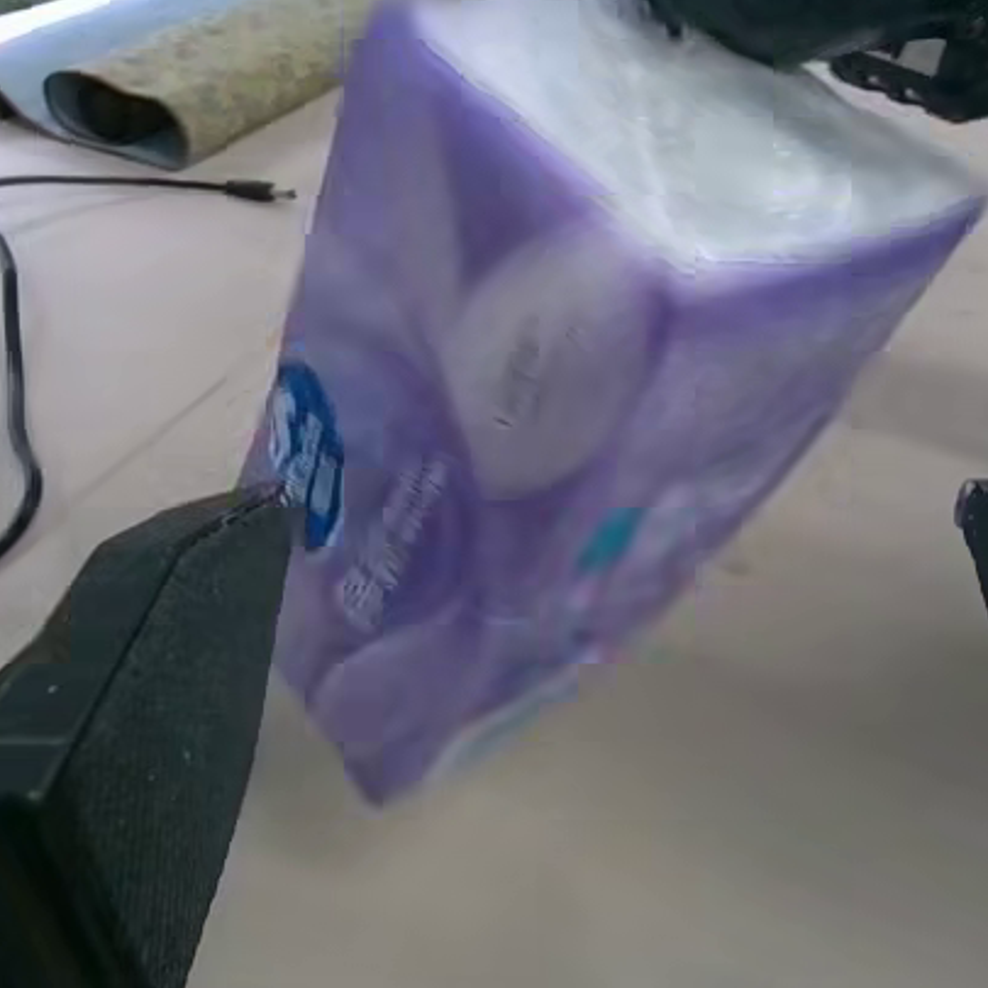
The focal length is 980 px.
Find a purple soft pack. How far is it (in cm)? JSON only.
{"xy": [613, 254], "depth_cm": 10.5}
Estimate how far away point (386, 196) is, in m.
0.13
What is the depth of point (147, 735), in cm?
6.6
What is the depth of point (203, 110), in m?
0.48
